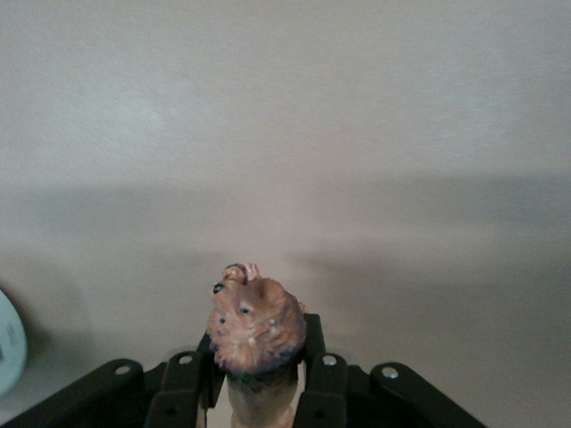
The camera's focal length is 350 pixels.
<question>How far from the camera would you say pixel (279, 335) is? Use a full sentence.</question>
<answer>Pixel (279, 335) appears at a camera distance of 4.4 inches.</answer>
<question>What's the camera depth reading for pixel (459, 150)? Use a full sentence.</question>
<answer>Pixel (459, 150) lies at roughly 8.1 inches from the camera.</answer>
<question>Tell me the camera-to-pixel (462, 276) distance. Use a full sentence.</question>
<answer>Pixel (462, 276) has a depth from the camera of 8.7 inches.</answer>
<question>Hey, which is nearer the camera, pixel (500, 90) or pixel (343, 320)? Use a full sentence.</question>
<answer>Comparing pixel (500, 90) and pixel (343, 320), the smaller distance from the camera belongs to pixel (500, 90).</answer>
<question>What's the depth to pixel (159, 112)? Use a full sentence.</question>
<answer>The depth of pixel (159, 112) is 8.5 inches.</answer>
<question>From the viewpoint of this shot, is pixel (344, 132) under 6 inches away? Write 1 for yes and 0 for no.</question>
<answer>0</answer>
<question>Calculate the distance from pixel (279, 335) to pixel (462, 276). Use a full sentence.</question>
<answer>Measured point to point, pixel (279, 335) and pixel (462, 276) are 6.2 inches apart.</answer>
